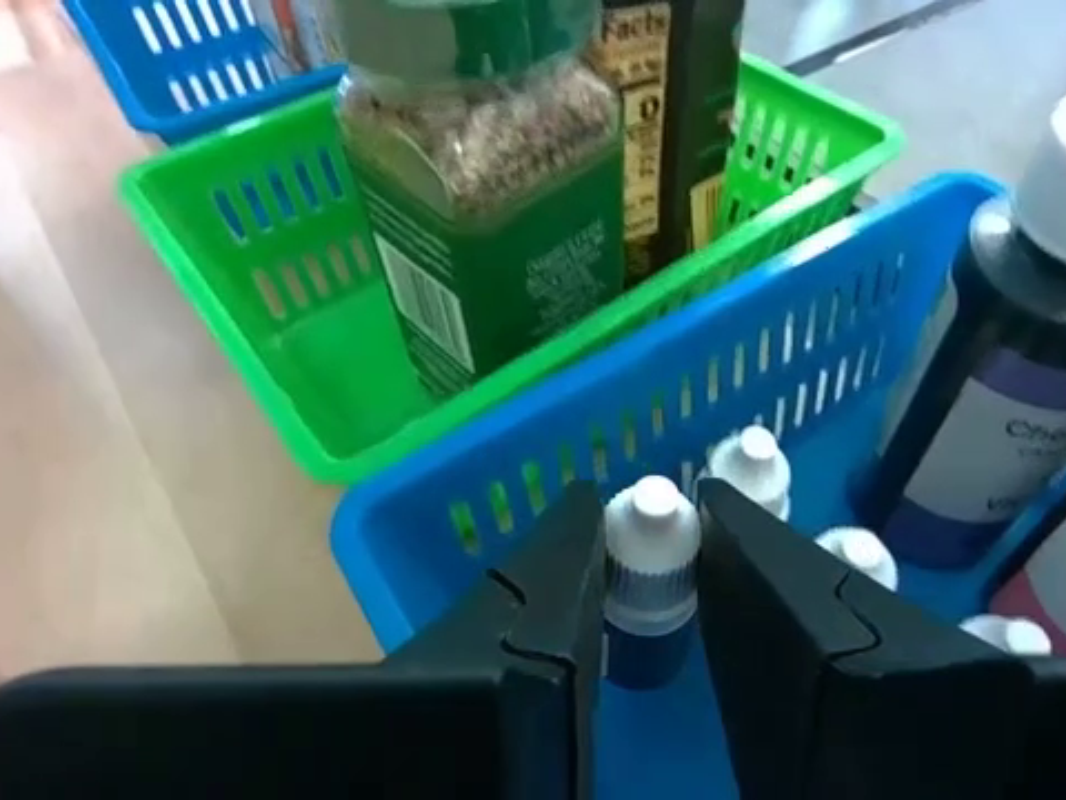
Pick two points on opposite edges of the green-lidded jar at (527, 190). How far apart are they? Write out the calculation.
Real size ≈ 5.0 cm
Edges: (362, 199), (619, 186)
Size in pixels = √((619 - 362)² + (199 - 186)²) = 257 px
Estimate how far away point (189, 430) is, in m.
0.19
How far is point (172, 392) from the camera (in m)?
0.20
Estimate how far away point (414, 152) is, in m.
0.12
